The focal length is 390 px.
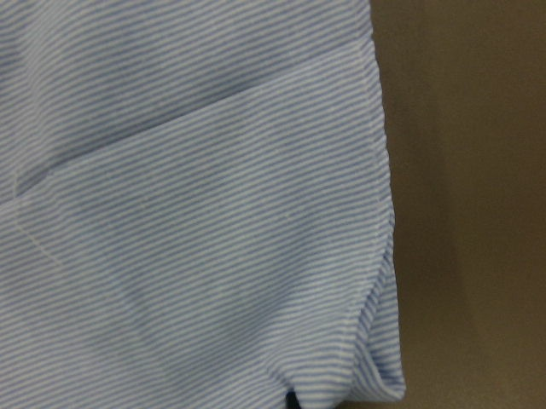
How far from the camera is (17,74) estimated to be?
0.497 ft

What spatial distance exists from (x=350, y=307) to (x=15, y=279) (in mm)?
128

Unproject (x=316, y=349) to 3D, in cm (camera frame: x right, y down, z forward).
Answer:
(1.6, 5.3, 14.4)

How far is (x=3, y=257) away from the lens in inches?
5.93

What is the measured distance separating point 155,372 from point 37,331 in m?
0.049

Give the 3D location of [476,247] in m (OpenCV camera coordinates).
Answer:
(0.083, 0.018, 0.162)

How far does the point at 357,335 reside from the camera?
142mm

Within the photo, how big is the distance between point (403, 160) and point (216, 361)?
4.31 inches

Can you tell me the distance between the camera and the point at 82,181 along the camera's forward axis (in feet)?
0.483

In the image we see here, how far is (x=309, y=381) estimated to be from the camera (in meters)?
0.141

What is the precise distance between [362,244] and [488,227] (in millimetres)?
56

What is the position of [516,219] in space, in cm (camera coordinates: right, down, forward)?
(10.0, 0.7, 16.2)

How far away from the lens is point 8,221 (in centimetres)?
15.0

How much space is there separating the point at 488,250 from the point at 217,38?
13.6 centimetres

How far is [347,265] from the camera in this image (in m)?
0.151

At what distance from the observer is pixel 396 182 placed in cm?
16.1

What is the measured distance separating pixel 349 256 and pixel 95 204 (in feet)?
0.322

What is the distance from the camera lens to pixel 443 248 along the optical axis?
0.532ft
